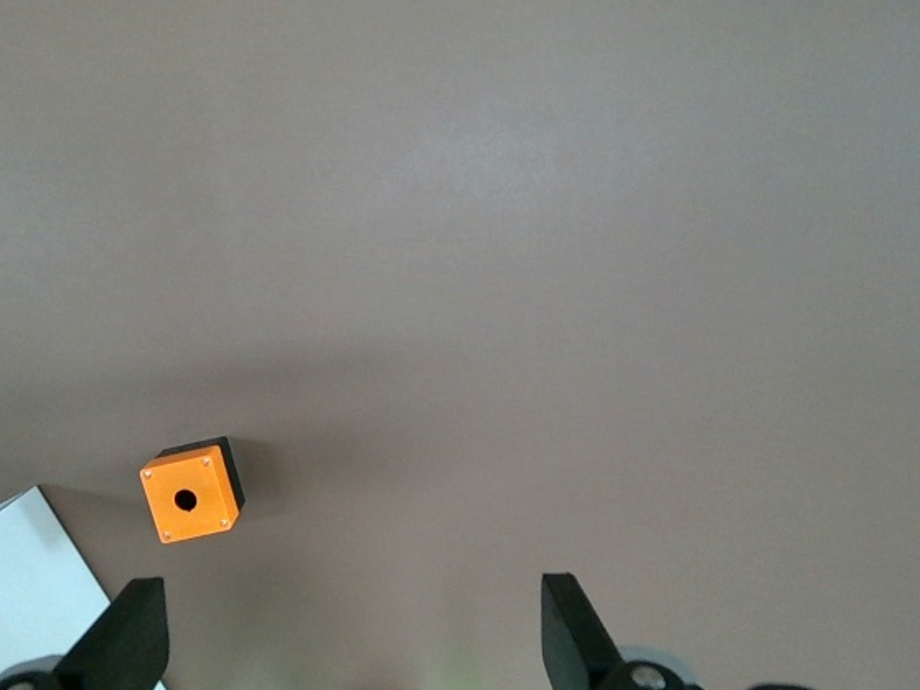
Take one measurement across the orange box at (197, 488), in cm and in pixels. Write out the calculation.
True size ≈ 8.7 cm
Endpoints: (149, 502), (238, 478)
Size in pixels = √((238 − 149)² + (502 − 478)²) = 92 px
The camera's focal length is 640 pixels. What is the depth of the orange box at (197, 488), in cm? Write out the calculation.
Depth = focal length × true size / size in pixels = 640 × 8.7 / 92 = 60.5 cm
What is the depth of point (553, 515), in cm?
68.5
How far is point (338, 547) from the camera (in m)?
0.692
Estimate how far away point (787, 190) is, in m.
0.624
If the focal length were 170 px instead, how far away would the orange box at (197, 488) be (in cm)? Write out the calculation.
Depth = focal length × true size / size in pixels = 170 × 8.7 / 92 = 16.1 cm
